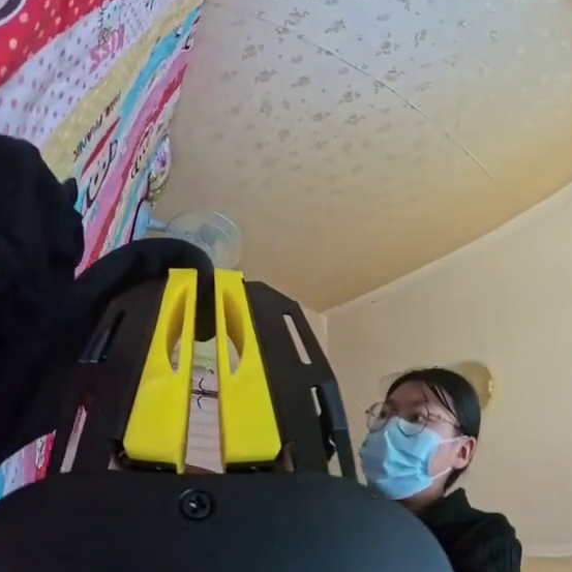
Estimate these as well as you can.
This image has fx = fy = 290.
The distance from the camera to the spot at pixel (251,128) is 1.496 m.
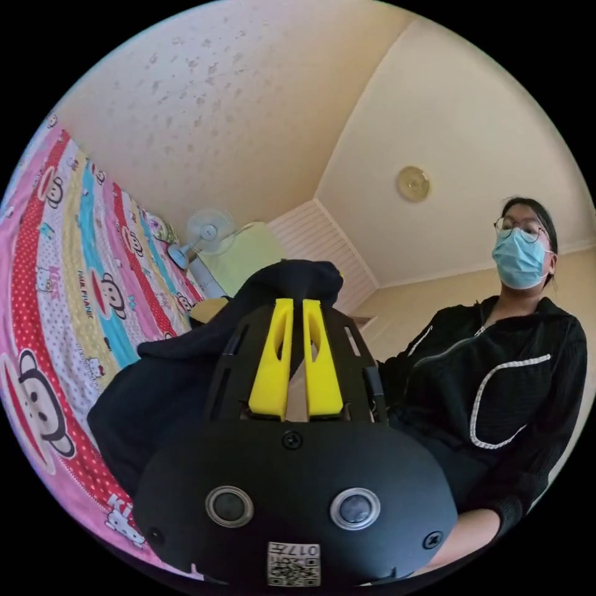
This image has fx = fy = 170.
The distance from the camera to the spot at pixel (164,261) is 1.114 m.
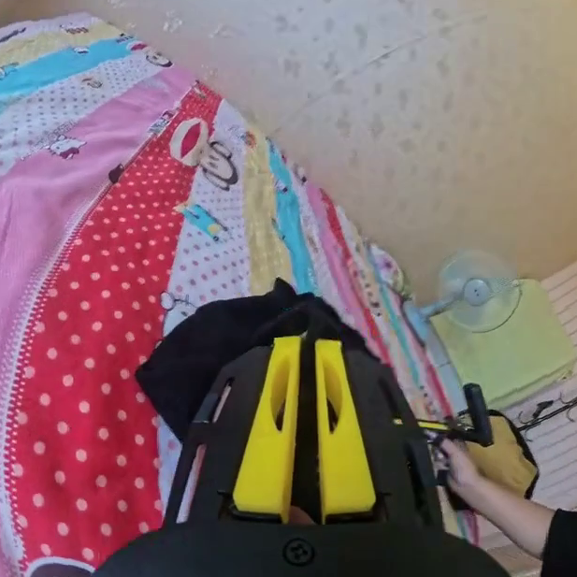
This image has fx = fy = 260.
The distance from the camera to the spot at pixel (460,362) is 1.949 m.
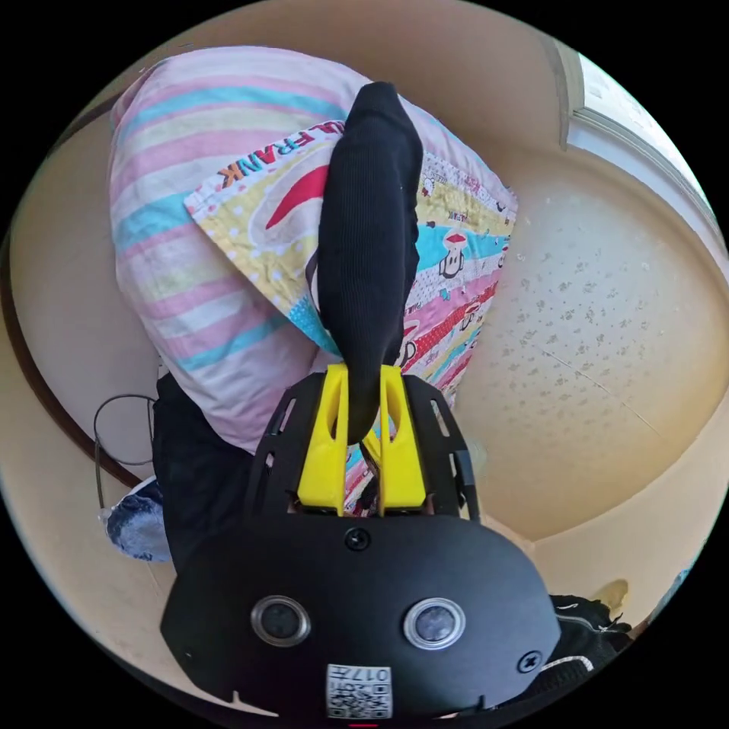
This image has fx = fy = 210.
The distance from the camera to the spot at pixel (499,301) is 1.454 m.
